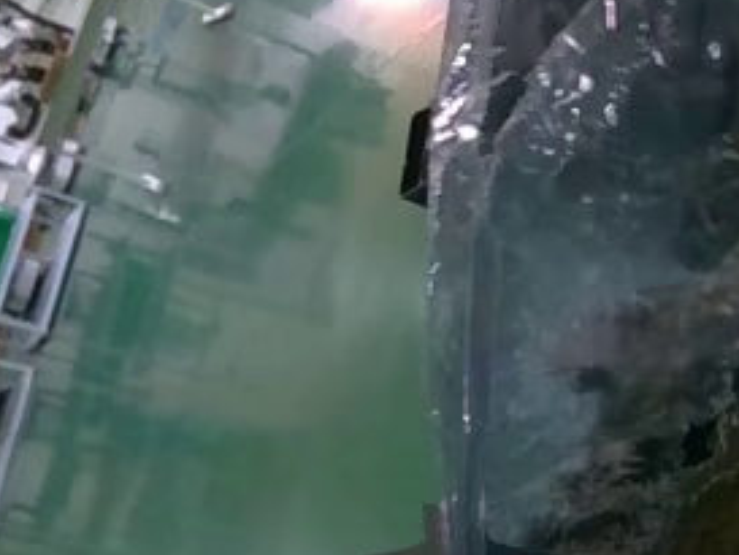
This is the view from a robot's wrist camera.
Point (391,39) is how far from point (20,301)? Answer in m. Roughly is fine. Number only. 3.7
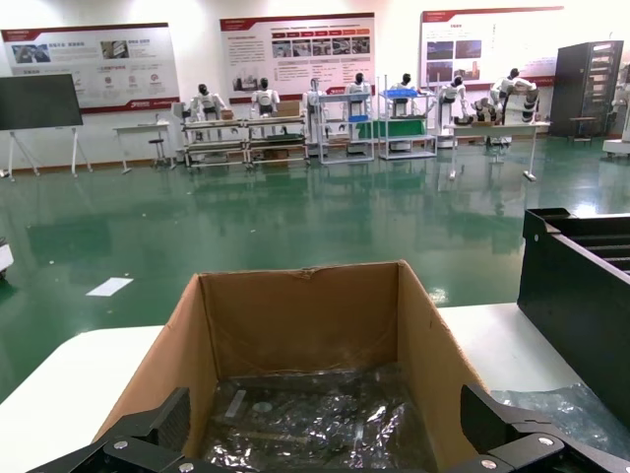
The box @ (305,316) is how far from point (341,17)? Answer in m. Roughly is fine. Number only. 6.8
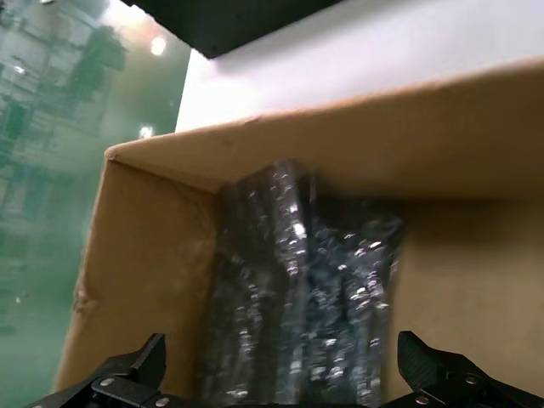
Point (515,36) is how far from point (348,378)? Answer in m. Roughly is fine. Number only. 0.3
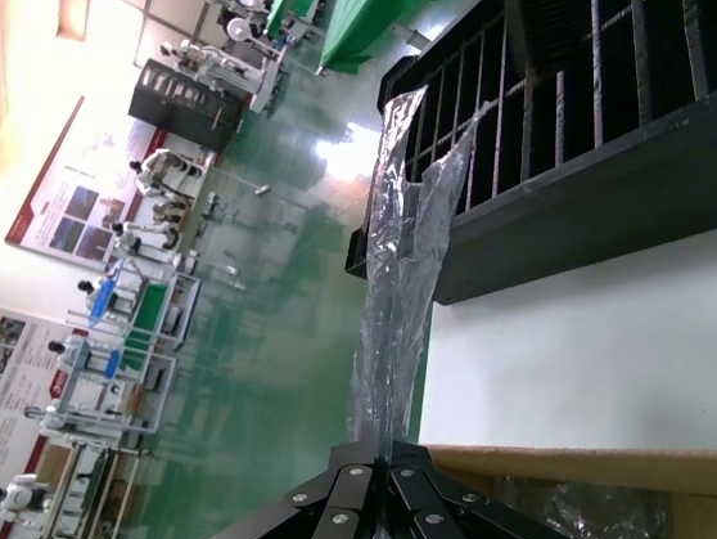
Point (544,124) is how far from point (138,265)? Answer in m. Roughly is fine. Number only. 6.5
